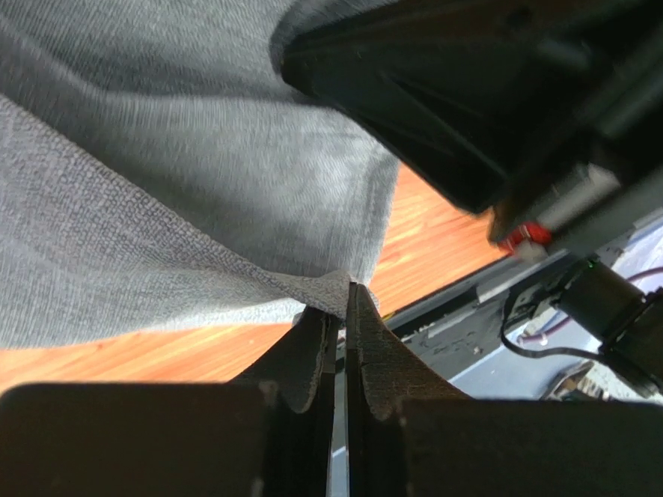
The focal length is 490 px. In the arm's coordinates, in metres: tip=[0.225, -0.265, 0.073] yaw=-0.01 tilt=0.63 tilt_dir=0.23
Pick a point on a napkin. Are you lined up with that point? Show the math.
Napkin: at (84, 160)
Spot straight below the gripper: (256, 198)
Offset right in the image ≈ -0.050 m
Offset up in the image ≈ 0.040 m
Image right, in the arm's axes = (cos(yaw), sin(yaw)) = (cos(-0.01), sin(-0.01)) = (1.000, -0.010)
Image up, in the arm's axes = (-sin(yaw), cos(yaw)) = (0.010, 1.000)
Move = offset right × image right + offset up × image up = -0.050 × (1.000, -0.010) + 0.040 × (0.010, 1.000) = (-0.050, 0.041) m
Target = tip + move = (0.225, -0.265) + (-0.050, 0.041) = (0.175, -0.224) m
Length of the move = √((-0.050)² + 0.041²) = 0.065 m
Lined up (within 0.02 m)? 0.065 ≥ 0.02, so no
